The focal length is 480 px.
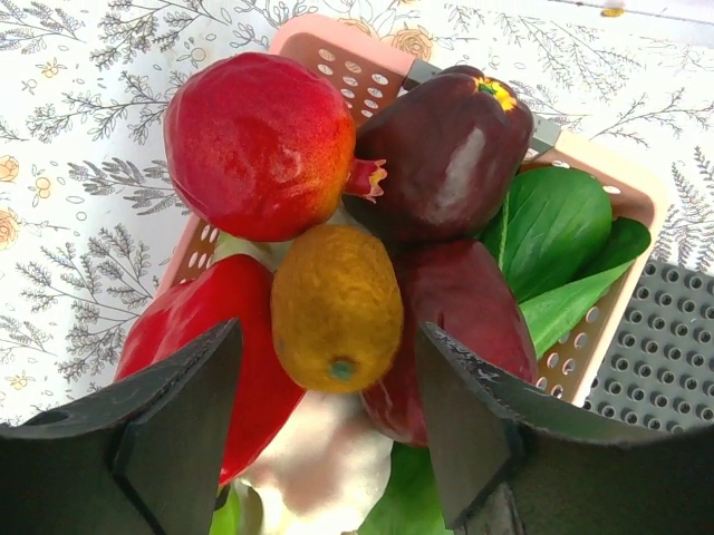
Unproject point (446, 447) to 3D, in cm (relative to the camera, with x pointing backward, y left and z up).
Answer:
(-10.7, -2.0, -4.0)

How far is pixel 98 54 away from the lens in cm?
29.9

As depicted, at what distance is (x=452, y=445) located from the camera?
0.102m

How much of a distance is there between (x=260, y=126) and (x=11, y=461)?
0.131 metres

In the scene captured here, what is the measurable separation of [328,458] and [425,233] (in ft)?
0.349

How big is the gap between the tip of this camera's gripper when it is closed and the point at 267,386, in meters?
0.042

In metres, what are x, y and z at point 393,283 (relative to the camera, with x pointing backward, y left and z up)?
(-0.164, -0.012, -0.006)

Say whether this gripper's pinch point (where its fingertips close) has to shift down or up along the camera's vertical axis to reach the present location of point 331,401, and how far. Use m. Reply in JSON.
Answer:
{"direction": "down", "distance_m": 0.041}

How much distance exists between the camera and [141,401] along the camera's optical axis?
81mm

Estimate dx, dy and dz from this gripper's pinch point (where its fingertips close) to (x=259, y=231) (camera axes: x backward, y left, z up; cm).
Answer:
(-2.6, 2.6, 3.4)

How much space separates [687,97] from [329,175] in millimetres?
292

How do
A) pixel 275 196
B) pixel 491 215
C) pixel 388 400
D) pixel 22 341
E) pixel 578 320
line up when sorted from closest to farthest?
pixel 275 196 → pixel 388 400 → pixel 491 215 → pixel 578 320 → pixel 22 341

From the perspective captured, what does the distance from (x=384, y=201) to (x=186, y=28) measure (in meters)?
0.204

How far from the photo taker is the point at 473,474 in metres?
0.087

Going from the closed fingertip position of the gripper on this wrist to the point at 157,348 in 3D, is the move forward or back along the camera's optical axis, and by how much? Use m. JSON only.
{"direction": "forward", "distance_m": 0.019}

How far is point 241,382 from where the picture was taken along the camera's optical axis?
6.53 inches

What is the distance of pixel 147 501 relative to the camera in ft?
0.238

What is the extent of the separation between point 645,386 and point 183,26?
380 mm

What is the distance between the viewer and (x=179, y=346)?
16.1 cm

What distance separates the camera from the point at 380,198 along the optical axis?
7.89 inches

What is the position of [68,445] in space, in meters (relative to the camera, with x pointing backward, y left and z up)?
(-0.051, 0.032, -0.020)

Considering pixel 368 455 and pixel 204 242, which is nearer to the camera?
pixel 368 455

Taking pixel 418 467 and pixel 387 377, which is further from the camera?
pixel 418 467

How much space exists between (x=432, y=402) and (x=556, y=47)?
0.959 feet

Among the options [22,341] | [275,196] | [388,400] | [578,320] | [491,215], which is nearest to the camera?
[275,196]

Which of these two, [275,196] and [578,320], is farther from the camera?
[578,320]

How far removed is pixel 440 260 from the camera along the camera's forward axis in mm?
193
